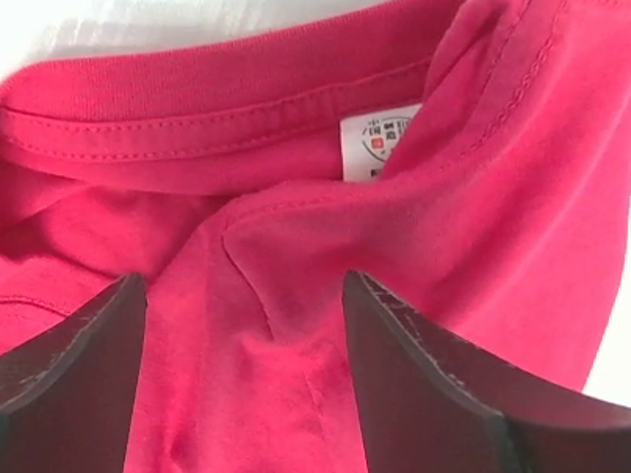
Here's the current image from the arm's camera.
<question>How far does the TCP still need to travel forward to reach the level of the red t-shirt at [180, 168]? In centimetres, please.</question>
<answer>About 3.6 centimetres.</answer>
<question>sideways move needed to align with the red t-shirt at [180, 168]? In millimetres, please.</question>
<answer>Left 17 millimetres.</answer>
